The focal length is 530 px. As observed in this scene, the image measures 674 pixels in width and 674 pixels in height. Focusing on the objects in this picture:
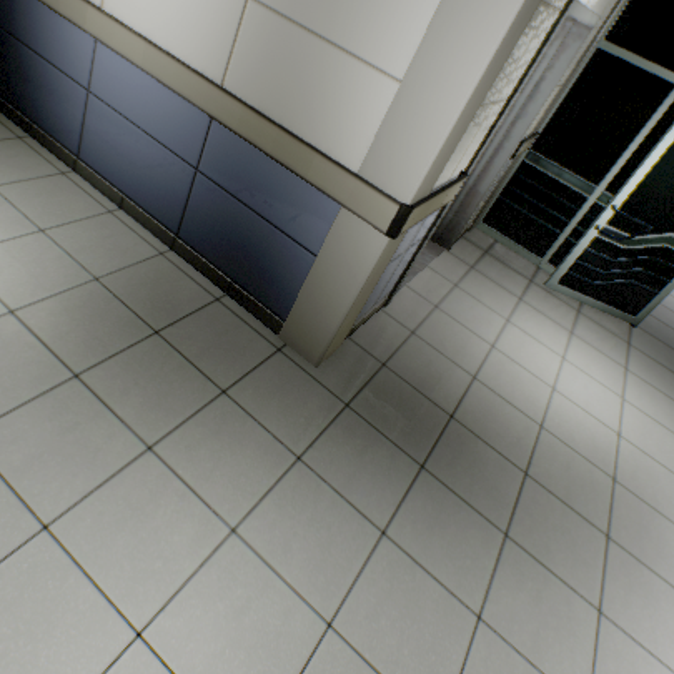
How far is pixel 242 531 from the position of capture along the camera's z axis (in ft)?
7.54

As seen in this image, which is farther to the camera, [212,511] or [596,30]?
[596,30]

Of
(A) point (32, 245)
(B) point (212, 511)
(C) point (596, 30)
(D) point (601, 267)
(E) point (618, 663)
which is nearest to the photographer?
(B) point (212, 511)

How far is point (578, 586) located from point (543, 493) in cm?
49

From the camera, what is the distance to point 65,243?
3.00m

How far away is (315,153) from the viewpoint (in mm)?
2543

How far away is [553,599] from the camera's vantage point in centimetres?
275

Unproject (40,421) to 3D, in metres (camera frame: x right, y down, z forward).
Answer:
(-1.25, 0.34, 2.23)

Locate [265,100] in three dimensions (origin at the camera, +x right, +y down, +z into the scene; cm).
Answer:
(-38, -123, 260)

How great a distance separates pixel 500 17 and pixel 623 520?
2833 mm

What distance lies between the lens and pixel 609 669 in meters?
2.62

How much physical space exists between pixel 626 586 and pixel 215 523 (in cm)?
213

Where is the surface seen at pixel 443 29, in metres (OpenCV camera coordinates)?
(0.43, -1.26, 2.06)

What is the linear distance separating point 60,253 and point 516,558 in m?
2.89

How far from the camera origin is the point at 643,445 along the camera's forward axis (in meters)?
4.02

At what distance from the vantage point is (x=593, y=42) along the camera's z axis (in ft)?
14.4

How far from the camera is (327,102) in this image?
8.04ft

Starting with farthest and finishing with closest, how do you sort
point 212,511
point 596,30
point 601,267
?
point 601,267 → point 596,30 → point 212,511

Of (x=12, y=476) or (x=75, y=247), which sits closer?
(x=12, y=476)

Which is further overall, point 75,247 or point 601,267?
point 601,267

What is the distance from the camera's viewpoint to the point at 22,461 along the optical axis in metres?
2.09

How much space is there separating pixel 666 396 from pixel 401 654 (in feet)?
11.6

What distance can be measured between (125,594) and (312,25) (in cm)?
246
